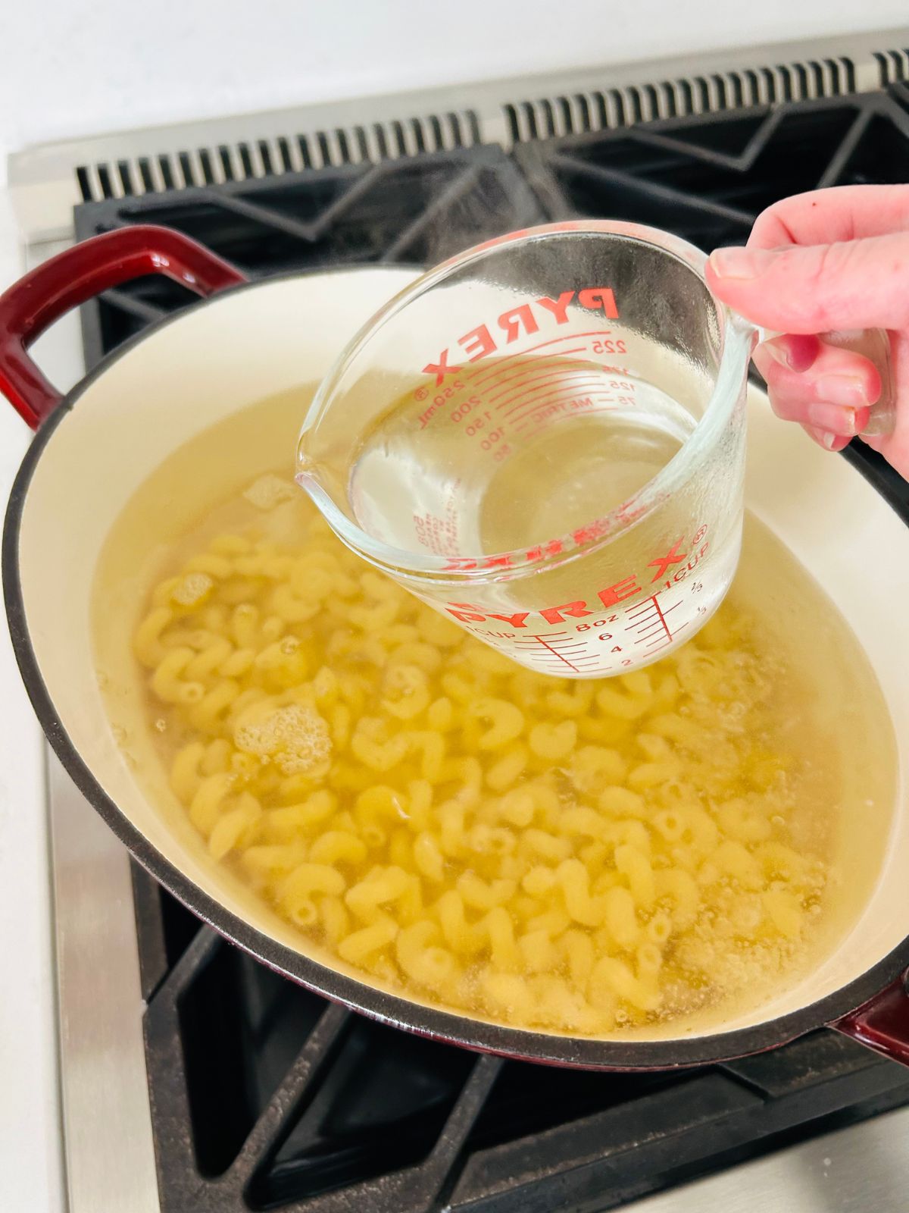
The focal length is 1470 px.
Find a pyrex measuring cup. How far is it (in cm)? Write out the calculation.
Location: (545, 443)
Edge pixels: (432, 272), (679, 643)
Size in the image = √((679 - 432)² + (643 - 272)²) = 446 px
Physical size ≈ 10.0 cm
Distance = focal length · physical size / size in the image = 1470 · 10.0 / 446 = 33.0 cm
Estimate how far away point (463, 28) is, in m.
0.464
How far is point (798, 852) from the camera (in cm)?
32.4
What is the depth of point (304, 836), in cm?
33.3
